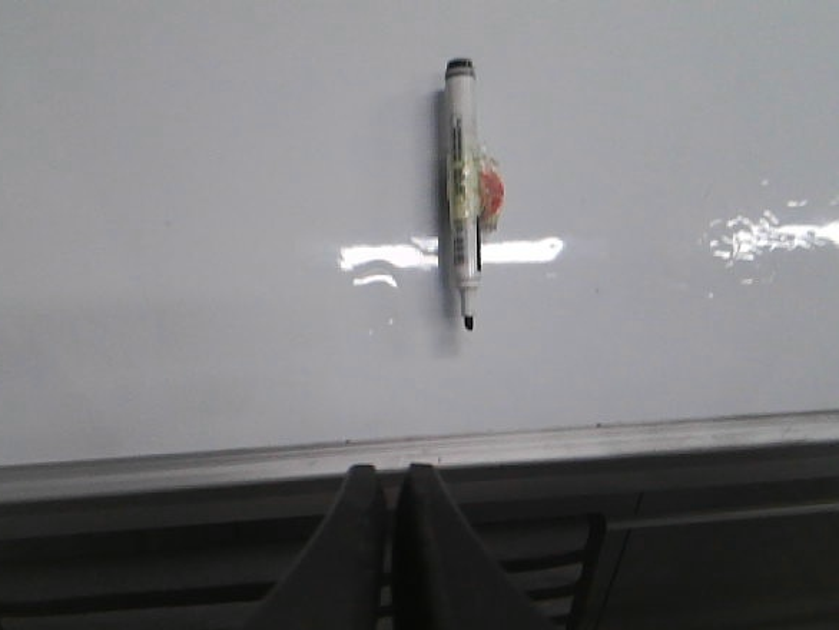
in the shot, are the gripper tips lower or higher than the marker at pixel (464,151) Lower
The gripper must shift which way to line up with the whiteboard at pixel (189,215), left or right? Left
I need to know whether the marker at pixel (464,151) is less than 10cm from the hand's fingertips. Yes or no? No
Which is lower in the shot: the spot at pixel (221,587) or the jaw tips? The spot at pixel (221,587)
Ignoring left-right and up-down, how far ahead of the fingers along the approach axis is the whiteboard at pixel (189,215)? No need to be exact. 26cm
